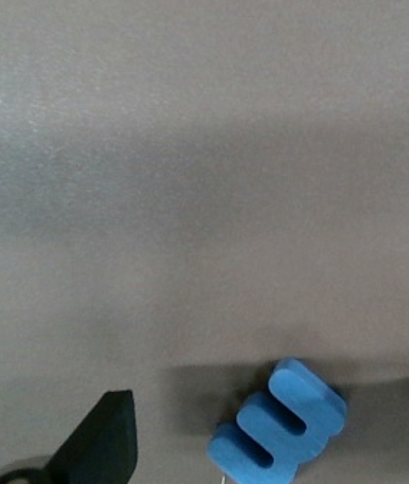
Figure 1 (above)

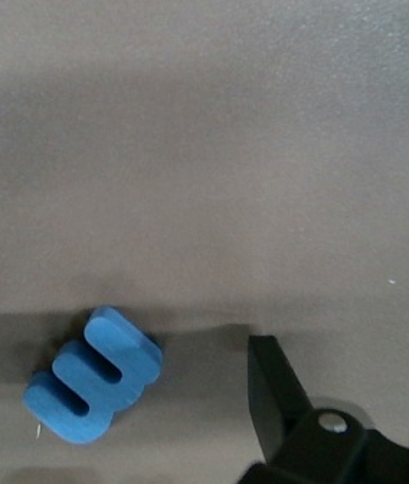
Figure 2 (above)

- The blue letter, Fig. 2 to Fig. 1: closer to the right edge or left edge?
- Right edge.
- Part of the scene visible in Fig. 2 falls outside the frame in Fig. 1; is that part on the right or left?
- Right.
